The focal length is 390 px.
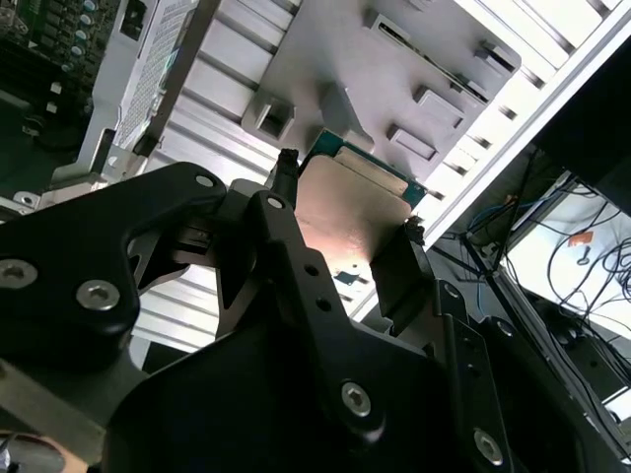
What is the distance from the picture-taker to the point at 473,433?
0.223 feet

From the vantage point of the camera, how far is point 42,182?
27.8 cm

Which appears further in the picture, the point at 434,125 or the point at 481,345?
the point at 434,125

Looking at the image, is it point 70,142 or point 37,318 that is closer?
point 37,318

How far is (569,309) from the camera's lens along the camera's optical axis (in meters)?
1.74

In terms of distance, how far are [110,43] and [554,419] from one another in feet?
0.83

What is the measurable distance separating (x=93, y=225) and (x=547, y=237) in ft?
5.48

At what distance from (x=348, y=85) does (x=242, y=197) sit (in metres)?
0.32

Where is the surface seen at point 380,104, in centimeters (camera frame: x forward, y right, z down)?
(40.6, 6.9, -13.5)

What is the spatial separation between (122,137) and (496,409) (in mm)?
290

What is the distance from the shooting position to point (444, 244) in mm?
1495

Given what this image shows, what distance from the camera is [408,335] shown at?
11.4cm

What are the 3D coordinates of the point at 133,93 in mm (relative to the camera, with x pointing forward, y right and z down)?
(249, -115, -91)

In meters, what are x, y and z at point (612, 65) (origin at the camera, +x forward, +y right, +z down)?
(1.147, 0.886, -0.502)

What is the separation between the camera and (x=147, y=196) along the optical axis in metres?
0.09

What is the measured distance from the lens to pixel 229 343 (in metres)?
0.07

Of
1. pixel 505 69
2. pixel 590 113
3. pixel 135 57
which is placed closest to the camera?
pixel 135 57

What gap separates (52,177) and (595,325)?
87.11 inches

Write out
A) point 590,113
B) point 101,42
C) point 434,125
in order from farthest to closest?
point 590,113
point 434,125
point 101,42

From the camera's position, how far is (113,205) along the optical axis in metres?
0.08

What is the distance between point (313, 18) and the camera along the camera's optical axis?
1.171 ft

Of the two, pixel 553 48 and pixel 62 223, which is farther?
pixel 553 48

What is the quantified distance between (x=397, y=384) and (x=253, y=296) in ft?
0.12
